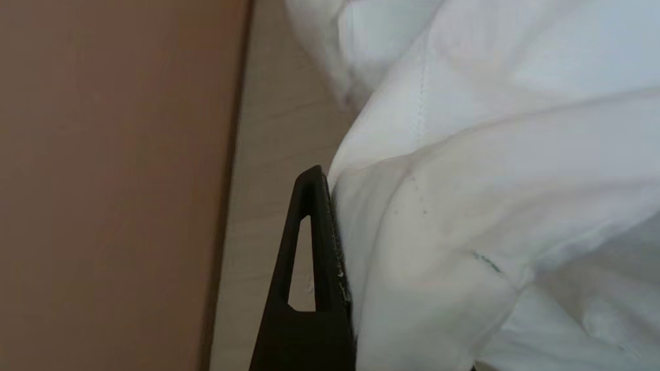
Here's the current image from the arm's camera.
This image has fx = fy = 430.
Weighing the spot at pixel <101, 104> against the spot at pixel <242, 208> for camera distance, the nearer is the spot at pixel <101, 104>.
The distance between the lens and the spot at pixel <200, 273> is 1.24 m.
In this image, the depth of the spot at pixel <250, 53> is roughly 1.84 m.
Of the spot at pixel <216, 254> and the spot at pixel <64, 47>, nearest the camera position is the spot at pixel <64, 47>.
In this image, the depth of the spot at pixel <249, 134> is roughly 1.59 m.
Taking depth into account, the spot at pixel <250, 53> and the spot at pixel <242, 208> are 0.77 m apart.
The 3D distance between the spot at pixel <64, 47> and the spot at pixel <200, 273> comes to 0.69 m.
